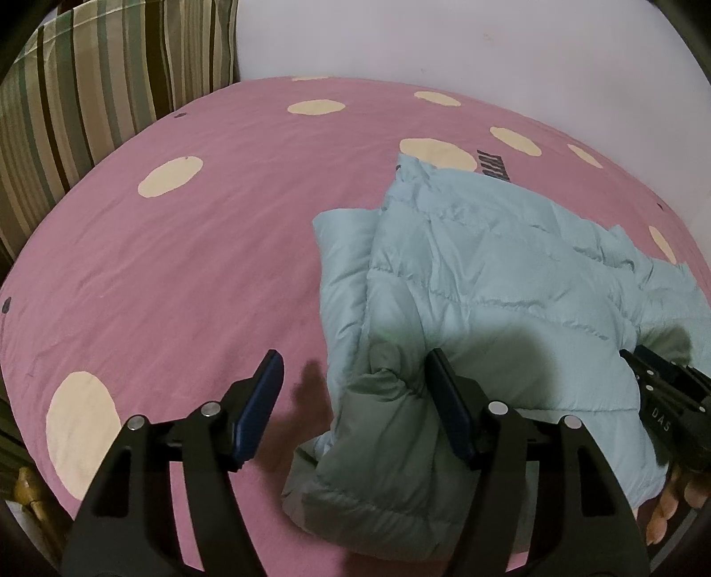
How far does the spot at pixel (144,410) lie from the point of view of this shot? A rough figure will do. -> 12 cm
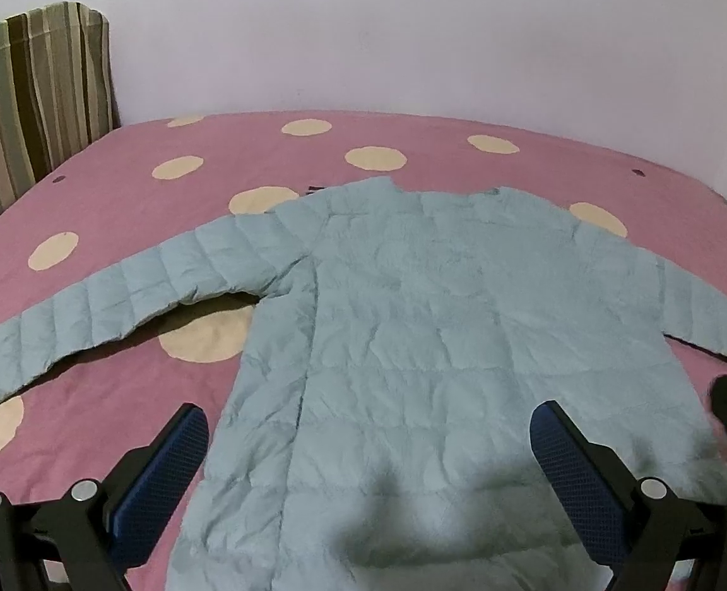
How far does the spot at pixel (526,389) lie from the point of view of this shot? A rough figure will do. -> 29 cm
